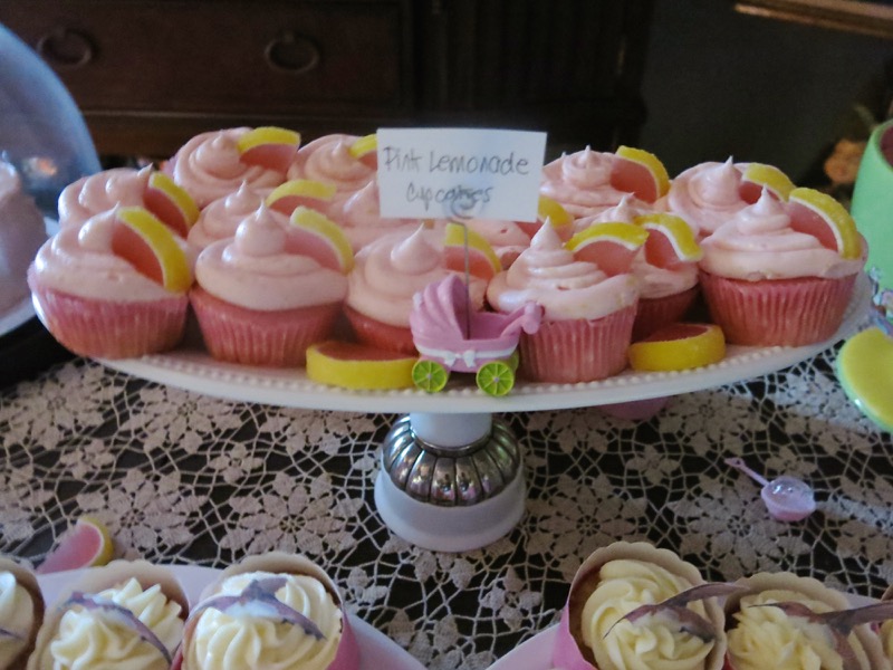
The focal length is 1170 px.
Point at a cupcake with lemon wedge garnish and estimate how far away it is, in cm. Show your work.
Location: (783, 270)
Opposite edges: (714, 322), (851, 217)
Size in the image = √((851 - 714)² + (322 - 217)²) = 173 px
True size ≈ 7.8 cm
Distance = focal length × true size / size in the image = 1170 × 7.8 / 173 = 52.8 cm
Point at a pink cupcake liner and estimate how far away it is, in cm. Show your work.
Location: (777, 308)
Opposite edges: (708, 307), (845, 308)
Size in the image = √((845 - 708)² + (308 - 307)²) = 137 px
True size ≈ 6.2 cm
Distance = focal length × true size / size in the image = 1170 × 6.2 / 137 = 52.9 cm
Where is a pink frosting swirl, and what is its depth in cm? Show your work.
Location: (770, 248)
Opposite edges: (706, 239), (863, 262)
Size in the image = √((863 - 706)² + (262 - 239)²) = 159 px
True size ≈ 7.2 cm
Distance = focal length × true size / size in the image = 1170 × 7.2 / 159 = 53.0 cm
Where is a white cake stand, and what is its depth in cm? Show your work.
Location: (460, 428)
Opposite edges: (103, 361), (862, 322)
Size in the image = √((862 - 103)² + (361 - 322)²) = 760 px
True size ≈ 38.1 cm
Distance = focal length × true size / size in the image = 1170 × 38.1 / 760 = 58.7 cm
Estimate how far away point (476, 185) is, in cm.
48.3
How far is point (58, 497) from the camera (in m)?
0.606
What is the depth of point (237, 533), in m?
0.591
